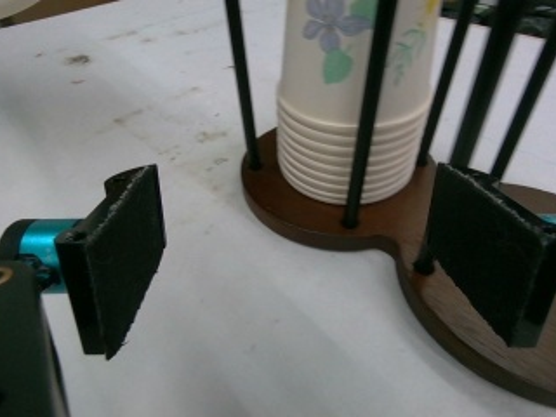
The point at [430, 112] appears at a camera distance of 19 cm.
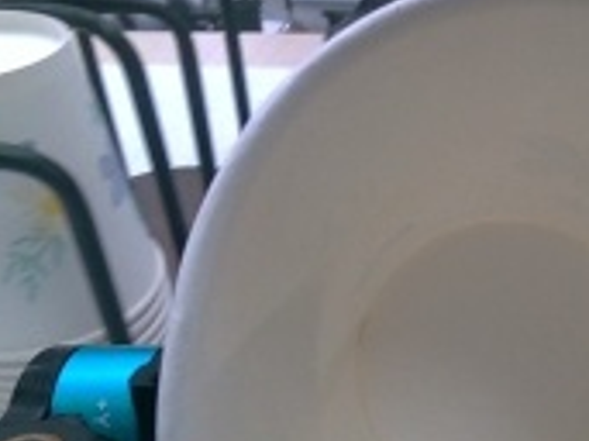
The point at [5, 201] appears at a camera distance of 22 cm.
